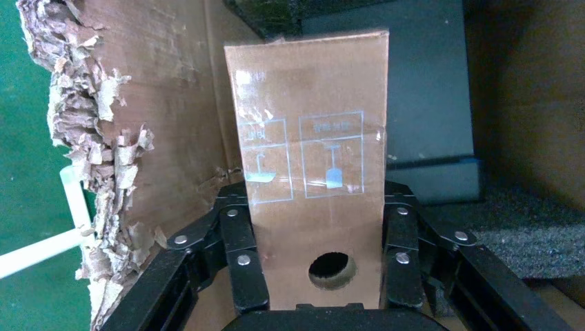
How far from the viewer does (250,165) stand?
0.387 ft

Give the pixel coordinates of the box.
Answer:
(310, 124)

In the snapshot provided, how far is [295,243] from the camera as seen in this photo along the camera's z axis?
0.128 metres

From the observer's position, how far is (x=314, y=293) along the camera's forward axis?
0.136 m
